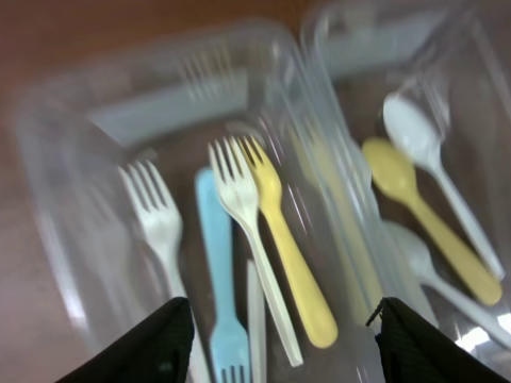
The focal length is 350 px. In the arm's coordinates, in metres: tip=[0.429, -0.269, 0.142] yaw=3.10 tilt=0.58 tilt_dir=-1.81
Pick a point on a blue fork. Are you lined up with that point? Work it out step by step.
Blue fork: pixel (230, 356)
Spot straight below the gripper: (258, 264)
Offset right in the picture ≈ -0.018 m
Offset up in the picture ≈ -0.064 m
Picture right, in the arm's axes = (cos(yaw), sin(yaw)) = (cos(3.10), sin(3.10)) = (-0.999, 0.042)
Picture up, in the arm's axes = (-sin(yaw), cos(yaw)) = (-0.042, -0.999)
Move = offset right · picture right + offset up · picture up = -0.018 · (-0.999, 0.042) + (-0.064) · (-0.042, -0.999) = (0.021, 0.063) m
New position = tip + move = (0.429, -0.269) + (0.021, 0.063) = (0.450, -0.206) m
Length of the move = √(0.021² + 0.063²) = 0.066 m
Lined up (within 0.02 m)? 0.066 ≥ 0.02, so no
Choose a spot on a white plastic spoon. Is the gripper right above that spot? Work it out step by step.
White plastic spoon: pixel (412, 246)
Spot straight below the gripper: (258, 264)
Offset right in the picture ≈ 0.118 m
Offset up in the picture ≈ 0.013 m
Picture right, in the arm's axes = (cos(yaw), sin(yaw)) = (cos(3.10), sin(3.10)) = (-0.999, 0.042)
Picture up, in the arm's axes = (-sin(yaw), cos(yaw)) = (-0.042, -0.999)
Move = offset right · picture right + offset up · picture up = 0.118 · (-0.999, 0.042) + 0.013 · (-0.042, -0.999) = (-0.118, -0.008) m
New position = tip + move = (0.429, -0.269) + (-0.118, -0.008) = (0.311, -0.277) m
Length of the move = √((-0.118)² + (-0.008)²) = 0.118 m
Lined up (within 0.02 m)? 0.118 ≥ 0.02, so no
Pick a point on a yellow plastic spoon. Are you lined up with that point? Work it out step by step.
Yellow plastic spoon: pixel (391, 165)
Spot straight below the gripper: (258, 264)
Offset right in the picture ≈ 0.096 m
Offset up in the picture ≈ 0.073 m
Picture right, in the arm's axes = (cos(yaw), sin(yaw)) = (cos(3.10), sin(3.10)) = (-0.999, 0.042)
Picture up, in the arm's axes = (-sin(yaw), cos(yaw)) = (-0.042, -0.999)
Move = offset right · picture right + offset up · picture up = 0.096 · (-0.999, 0.042) + 0.073 · (-0.042, -0.999) = (-0.099, -0.069) m
New position = tip + move = (0.429, -0.269) + (-0.099, -0.069) = (0.330, -0.338) m
Length of the move = √((-0.099)² + (-0.069)²) = 0.121 m
Lined up (within 0.02 m)? 0.121 ≥ 0.02, so no
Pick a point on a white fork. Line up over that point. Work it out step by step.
White fork: pixel (157, 212)
Spot straight below the gripper: (258, 264)
Offset right in the picture ≈ -0.072 m
Offset up in the picture ≈ 0.035 m
Picture right, in the arm's axes = (cos(yaw), sin(yaw)) = (cos(3.10), sin(3.10)) = (-0.999, 0.042)
Picture up, in the arm's axes = (-sin(yaw), cos(yaw)) = (-0.042, -0.999)
Move = offset right · picture right + offset up · picture up = -0.072 · (-0.999, 0.042) + 0.035 · (-0.042, -0.999) = (0.070, -0.038) m
New position = tip + move = (0.429, -0.269) + (0.070, -0.038) = (0.499, -0.307) m
Length of the move = √(0.070² + (-0.038)²) = 0.080 m
Lined up to begin with (within 0.02 m)? 0.080 ≥ 0.02, so no
